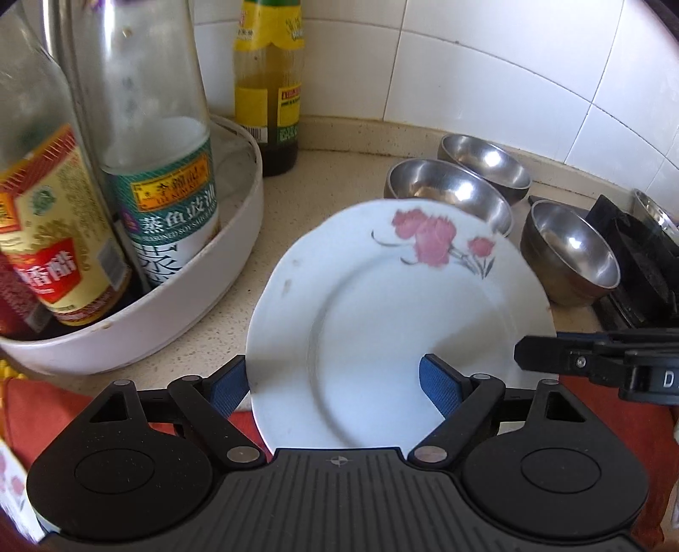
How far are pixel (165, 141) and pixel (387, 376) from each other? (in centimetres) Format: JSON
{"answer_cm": 15.2}
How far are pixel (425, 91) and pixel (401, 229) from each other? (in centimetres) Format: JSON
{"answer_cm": 28.9}
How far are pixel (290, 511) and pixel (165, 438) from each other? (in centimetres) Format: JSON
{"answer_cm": 3.7}
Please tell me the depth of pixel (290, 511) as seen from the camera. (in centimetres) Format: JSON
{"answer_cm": 4.4}
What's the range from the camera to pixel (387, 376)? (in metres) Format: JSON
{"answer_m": 0.143}
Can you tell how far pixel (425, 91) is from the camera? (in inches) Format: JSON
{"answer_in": 12.9}
